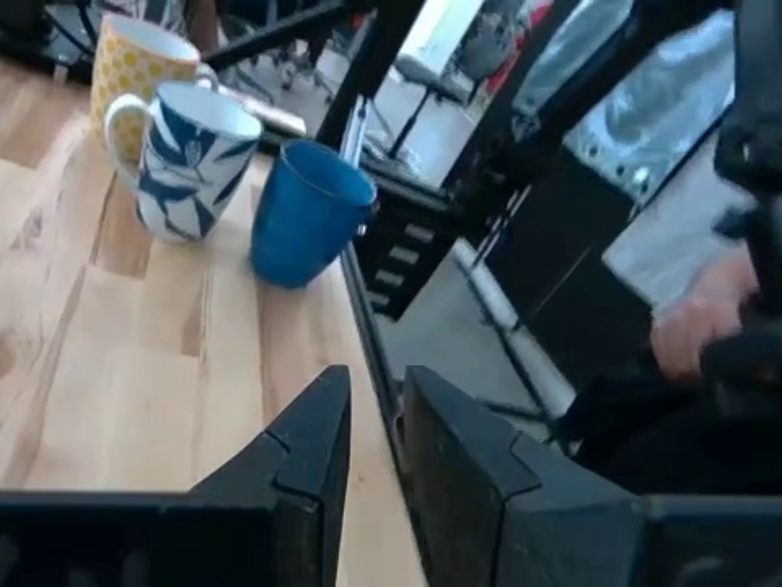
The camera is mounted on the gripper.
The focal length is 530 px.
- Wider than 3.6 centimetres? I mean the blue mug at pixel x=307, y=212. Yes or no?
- yes
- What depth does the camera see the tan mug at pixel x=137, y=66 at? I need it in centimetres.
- Estimated at 44.6 centimetres.
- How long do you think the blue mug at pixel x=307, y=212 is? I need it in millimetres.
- Probably 126 millimetres.
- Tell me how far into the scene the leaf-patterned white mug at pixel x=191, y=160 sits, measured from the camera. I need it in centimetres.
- I'd estimate 38.7 centimetres.
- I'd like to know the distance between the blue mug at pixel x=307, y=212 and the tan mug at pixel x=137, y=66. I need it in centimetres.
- Straight line: 20.0 centimetres.
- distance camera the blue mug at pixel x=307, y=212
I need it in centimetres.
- 40.9 centimetres.
